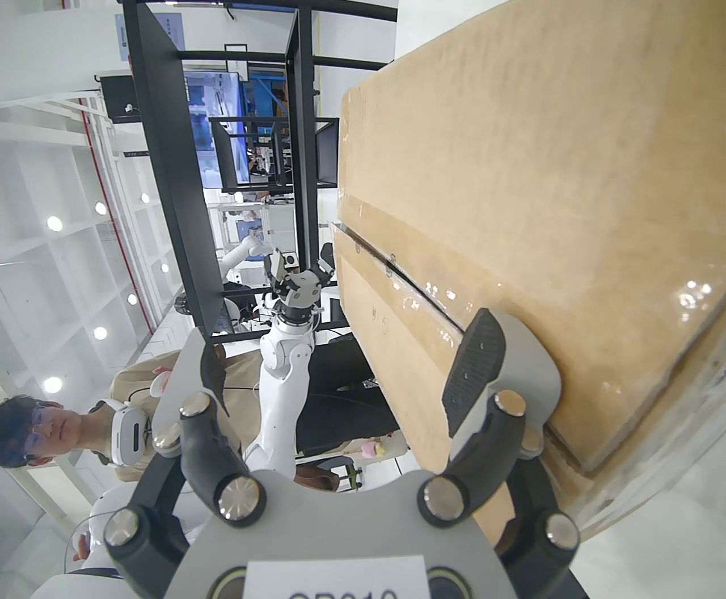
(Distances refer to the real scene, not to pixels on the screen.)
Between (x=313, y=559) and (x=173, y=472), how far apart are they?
0.046 meters

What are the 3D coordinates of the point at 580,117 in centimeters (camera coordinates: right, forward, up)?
(6.3, 7.1, 5.1)

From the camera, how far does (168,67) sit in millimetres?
614

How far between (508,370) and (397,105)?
6.23 inches

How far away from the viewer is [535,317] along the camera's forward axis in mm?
86

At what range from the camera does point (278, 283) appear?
46.8 cm

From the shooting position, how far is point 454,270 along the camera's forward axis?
0.406 feet

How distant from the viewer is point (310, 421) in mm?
835

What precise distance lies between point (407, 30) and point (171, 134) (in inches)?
21.76

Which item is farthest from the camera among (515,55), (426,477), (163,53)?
(163,53)

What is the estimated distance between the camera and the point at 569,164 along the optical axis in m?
0.072

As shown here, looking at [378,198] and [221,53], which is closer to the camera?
[378,198]

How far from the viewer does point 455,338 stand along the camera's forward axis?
0.134m

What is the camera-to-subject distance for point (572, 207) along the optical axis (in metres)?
0.072

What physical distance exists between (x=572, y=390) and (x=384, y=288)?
138mm

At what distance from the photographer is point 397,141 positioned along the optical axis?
0.159 metres

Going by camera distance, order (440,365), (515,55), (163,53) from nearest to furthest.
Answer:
1. (515,55)
2. (440,365)
3. (163,53)

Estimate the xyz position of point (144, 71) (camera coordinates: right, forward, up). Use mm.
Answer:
(-414, 492, 446)

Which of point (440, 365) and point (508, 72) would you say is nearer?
point (508, 72)

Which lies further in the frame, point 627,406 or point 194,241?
point 194,241

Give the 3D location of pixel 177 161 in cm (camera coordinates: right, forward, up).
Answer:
(-42.8, 63.6, 32.6)

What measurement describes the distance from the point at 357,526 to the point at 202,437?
4.4 cm

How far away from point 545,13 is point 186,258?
0.737m
